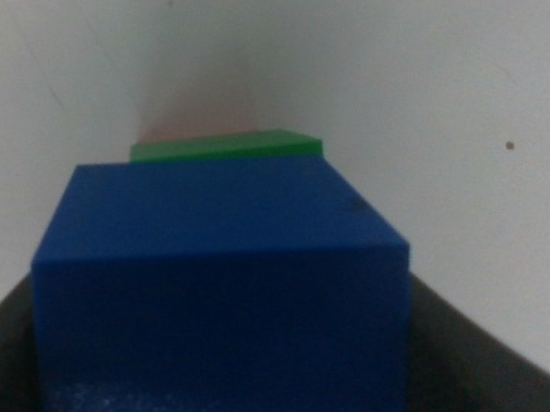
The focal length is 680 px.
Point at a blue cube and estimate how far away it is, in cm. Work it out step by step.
Position in the image: (221, 278)
Opposite edges: (33, 284), (408, 284)
Apparent span = 408 - 33 = 375 px
Real span ≈ 5.6 cm
Depth = focal length * real span / apparent span = 680 * 5.6 / 375 = 10.2 cm
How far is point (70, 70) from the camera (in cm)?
26.0
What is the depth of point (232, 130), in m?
0.268
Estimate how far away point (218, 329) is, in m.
0.096
